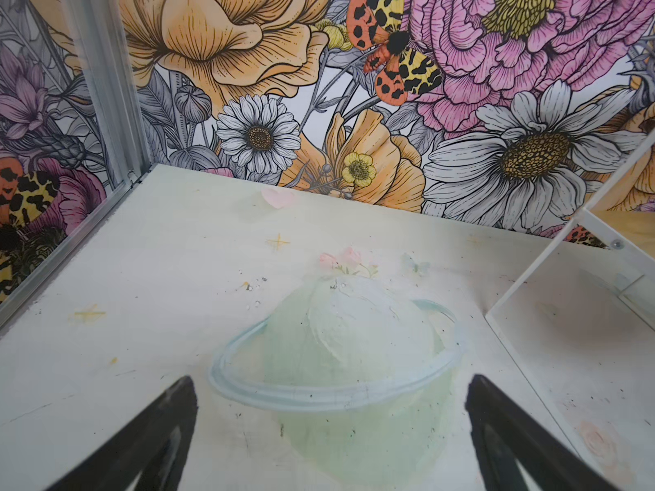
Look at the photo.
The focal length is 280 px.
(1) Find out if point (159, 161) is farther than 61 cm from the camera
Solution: no
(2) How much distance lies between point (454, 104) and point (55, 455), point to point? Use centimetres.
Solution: 52.8 cm
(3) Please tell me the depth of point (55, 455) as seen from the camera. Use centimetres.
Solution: 18.7 cm
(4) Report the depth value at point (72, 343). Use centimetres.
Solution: 23.3 cm
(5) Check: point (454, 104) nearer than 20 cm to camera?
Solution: no
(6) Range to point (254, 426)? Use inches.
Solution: 8.6 in
